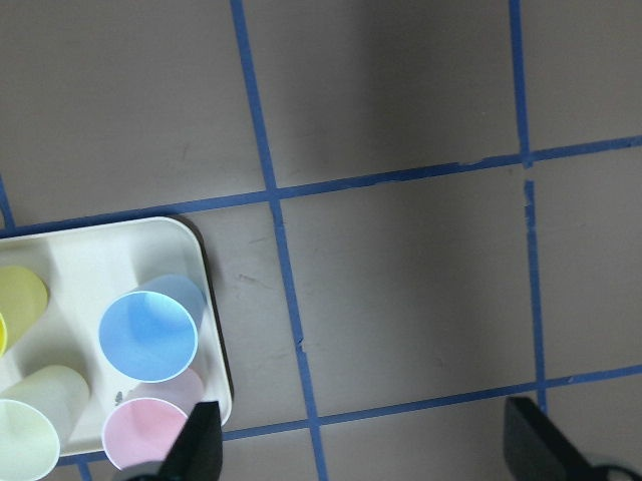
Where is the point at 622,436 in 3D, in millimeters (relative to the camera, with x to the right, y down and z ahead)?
(328, 213, 508)

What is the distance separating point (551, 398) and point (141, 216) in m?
0.454

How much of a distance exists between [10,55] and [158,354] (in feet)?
0.926

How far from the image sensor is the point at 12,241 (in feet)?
1.372

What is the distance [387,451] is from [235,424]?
0.163 m

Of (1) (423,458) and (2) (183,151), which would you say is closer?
(2) (183,151)

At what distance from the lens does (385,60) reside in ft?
1.346

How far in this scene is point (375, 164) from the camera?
1.408 feet

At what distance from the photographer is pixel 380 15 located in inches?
15.85

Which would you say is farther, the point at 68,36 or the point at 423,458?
the point at 423,458

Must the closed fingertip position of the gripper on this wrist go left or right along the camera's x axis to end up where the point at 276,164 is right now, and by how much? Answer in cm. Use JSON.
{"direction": "left", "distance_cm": 5.6}

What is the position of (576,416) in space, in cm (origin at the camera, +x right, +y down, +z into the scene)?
(27.1, 18.7, 49.9)

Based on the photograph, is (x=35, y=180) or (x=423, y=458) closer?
(x=35, y=180)

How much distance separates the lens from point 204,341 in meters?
0.449

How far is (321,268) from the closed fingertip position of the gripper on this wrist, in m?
0.289

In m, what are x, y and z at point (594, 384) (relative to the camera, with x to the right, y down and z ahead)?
(0.287, 0.151, 0.492)

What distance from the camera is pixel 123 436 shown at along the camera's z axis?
0.378 metres

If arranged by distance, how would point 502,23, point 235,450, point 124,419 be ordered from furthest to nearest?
point 235,450 → point 502,23 → point 124,419

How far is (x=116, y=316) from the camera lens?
37.0cm

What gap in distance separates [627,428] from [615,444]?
0.073 ft

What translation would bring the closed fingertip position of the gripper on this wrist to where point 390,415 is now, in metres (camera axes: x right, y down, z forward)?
(0.057, 0.123, 0.325)

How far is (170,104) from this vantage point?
1.336 ft

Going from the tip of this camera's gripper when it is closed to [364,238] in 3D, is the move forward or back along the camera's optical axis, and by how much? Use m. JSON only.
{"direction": "forward", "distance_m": 0.283}

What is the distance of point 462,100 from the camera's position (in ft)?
1.384

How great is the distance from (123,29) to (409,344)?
1.277 ft

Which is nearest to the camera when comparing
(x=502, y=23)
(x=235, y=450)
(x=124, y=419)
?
(x=124, y=419)

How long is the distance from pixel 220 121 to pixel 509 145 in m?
0.266
